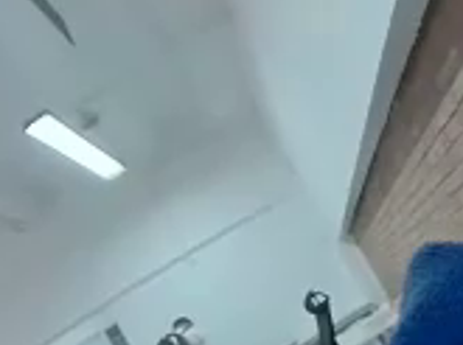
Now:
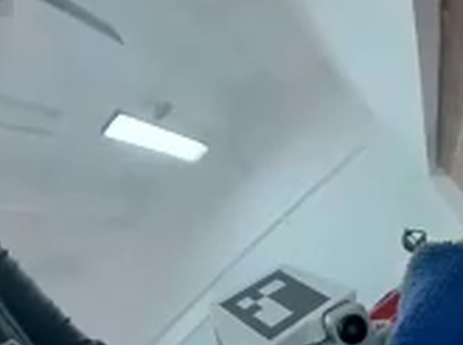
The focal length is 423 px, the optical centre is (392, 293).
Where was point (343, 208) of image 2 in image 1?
[248, 258]
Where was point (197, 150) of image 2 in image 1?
[114, 169]
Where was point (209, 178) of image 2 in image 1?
[117, 200]
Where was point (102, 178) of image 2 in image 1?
[12, 175]
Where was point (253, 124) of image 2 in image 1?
[175, 156]
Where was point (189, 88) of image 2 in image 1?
[121, 105]
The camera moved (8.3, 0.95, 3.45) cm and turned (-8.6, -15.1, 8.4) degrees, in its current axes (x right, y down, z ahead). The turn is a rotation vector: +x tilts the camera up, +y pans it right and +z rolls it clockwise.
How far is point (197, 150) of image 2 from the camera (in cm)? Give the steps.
Match in image 1: (114, 169)
Lens distortion: too large to triangulate
Depth ≈ 347.5 cm
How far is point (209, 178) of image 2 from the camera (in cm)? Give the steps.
Match in image 1: (117, 200)
Lens distortion: too large to triangulate
Depth ≈ 413.1 cm
